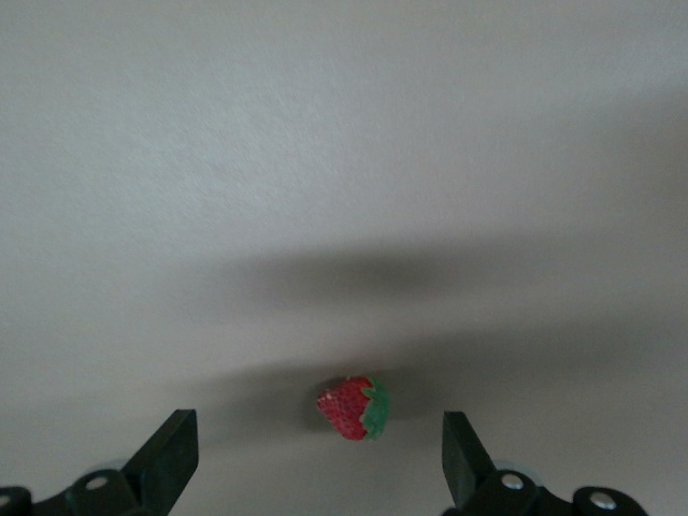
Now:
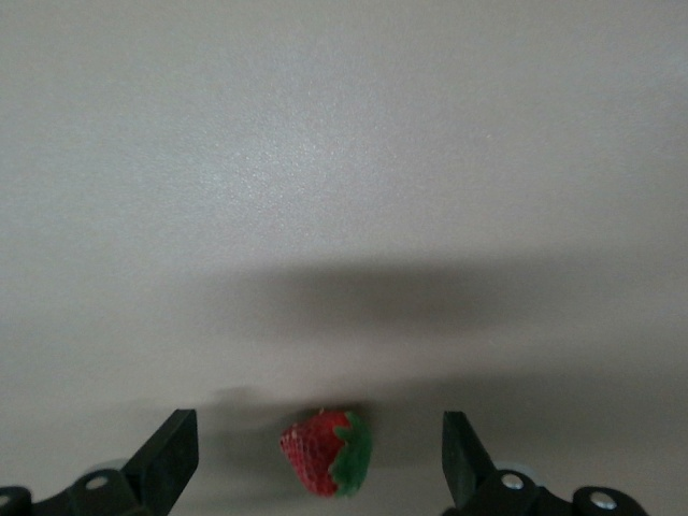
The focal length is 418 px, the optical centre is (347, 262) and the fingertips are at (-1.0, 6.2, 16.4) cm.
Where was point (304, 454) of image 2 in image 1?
[340, 410]
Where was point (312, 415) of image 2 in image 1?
[341, 380]
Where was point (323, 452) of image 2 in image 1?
[354, 407]
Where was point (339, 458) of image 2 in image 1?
[367, 411]
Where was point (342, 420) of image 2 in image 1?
[366, 383]
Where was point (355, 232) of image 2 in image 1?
[353, 220]
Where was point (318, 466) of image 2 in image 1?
[352, 417]
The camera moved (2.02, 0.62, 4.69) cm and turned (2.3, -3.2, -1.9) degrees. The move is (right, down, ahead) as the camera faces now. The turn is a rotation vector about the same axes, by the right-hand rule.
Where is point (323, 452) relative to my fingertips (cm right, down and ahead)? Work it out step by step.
Same point in image 1: (354, 407)
Lens distortion: small
Without the rotation = (354, 407) rotated by (-2.3, 3.2, 1.9) degrees = (372, 427)
Parallax in x = 372 - 323 = 49 px
Pixels from centre = 372 - 347 = 25 px
Depth = (focal length * move right - pixels from centre * move ahead) / parallax = (418 * 2.02 - 25 * 4.69) / 49 = (844.36 - 117.25) / 49 = 727.11 / 49 = 14.8 cm
Right of the camera = (x - centre x) * depth / focal length = (323 - 347) * 14.8 / 418 = -0.8 cm
Down from the camera = (y - centre y) * depth / focal length = (452 - 262) * 14.8 / 418 = 6.7 cm
From the fingertips = (right, down, depth) - fingertips = (-0.8, 6.7, 14.8) - (-1.0, 6.2, 16.4) = (0.2, 0.5, -1.6) cm
Is that point where the fingertips would close? yes
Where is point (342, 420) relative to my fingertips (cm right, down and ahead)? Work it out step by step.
Same point in image 1: (366, 383)
Lens distortion: small
Without the rotation = (366, 383) rotated by (-2.3, 3.2, 1.9) degrees = (385, 403)
Parallax in x = 385 - 342 = 43 px
Pixels from centre = 385 - 347 = 38 px
Depth = (focal length * move right - pixels from centre * move ahead) / parallax = (418 * 2.02 - 38 * 4.69) / 43 = (844.36 - 178.22) / 43 = 666.14 / 43 = 15.5 cm
Right of the camera = (x - centre x) * depth / focal length = (342 - 347) * 15.5 / 418 = -0.2 cm
Down from the camera = (y - centre y) * depth / focal length = (420 - 262) * 15.5 / 418 = 5.9 cm
From the fingertips = (right, down, depth) - fingertips = (-0.2, 5.9, 15.5) - (-1.0, 6.2, 16.4) = (0.8, -0.3, -0.9) cm
Is that point where the fingertips would close? yes
